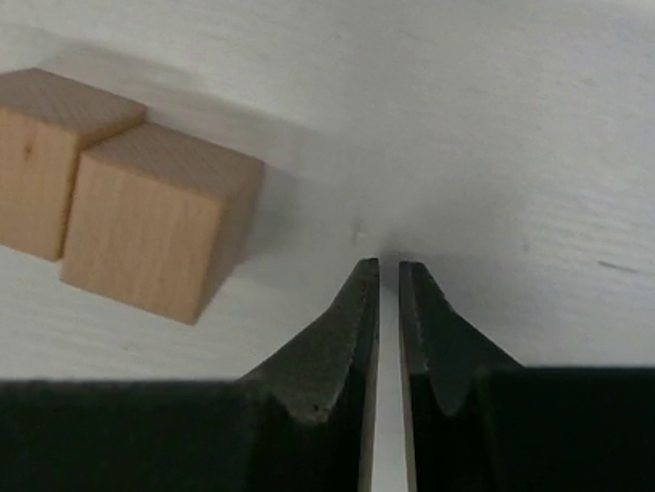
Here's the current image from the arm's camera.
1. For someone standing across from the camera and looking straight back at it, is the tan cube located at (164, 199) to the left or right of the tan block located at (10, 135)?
left
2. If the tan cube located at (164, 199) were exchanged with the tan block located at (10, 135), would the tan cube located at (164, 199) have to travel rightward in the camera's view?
no
